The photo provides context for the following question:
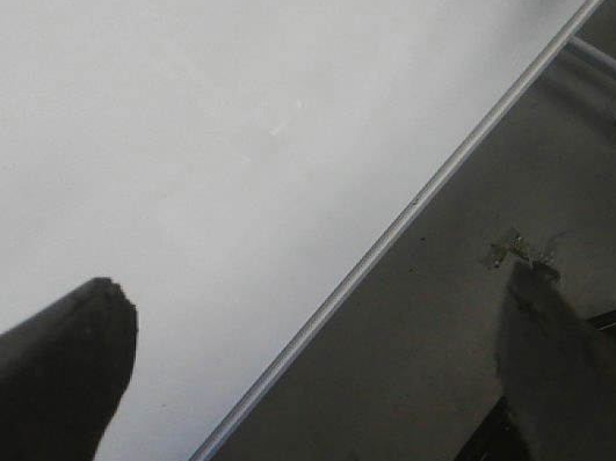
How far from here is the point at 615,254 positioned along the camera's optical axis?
110.7 cm

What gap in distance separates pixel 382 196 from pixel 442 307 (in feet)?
2.356

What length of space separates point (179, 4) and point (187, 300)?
190 mm

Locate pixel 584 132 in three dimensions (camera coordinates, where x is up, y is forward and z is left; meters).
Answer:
(0.205, 1.180, -0.578)

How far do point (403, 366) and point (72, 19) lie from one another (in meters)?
0.951

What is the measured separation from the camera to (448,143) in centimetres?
47.8

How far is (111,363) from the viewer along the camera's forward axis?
0.105m

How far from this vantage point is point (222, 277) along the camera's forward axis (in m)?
0.397

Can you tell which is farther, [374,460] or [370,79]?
[374,460]

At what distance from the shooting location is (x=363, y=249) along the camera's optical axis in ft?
1.549

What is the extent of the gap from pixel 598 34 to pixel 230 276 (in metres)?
1.152

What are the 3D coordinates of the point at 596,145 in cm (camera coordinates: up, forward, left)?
(17.7, 117.0, -59.9)

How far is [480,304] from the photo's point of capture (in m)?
1.115

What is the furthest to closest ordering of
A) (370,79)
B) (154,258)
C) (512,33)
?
(512,33) > (370,79) > (154,258)

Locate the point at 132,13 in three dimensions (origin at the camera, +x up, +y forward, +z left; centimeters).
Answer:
(11.2, 29.0, 9.0)

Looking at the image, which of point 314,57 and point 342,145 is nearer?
point 314,57

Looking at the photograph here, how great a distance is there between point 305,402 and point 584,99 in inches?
33.61

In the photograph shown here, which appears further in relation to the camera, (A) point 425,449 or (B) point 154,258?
(A) point 425,449

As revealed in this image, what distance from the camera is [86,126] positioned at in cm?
30.1

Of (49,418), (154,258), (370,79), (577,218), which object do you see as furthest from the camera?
(577,218)

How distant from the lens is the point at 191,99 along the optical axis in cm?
32.9

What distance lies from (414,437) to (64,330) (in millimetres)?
1067

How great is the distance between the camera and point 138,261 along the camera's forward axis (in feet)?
1.159
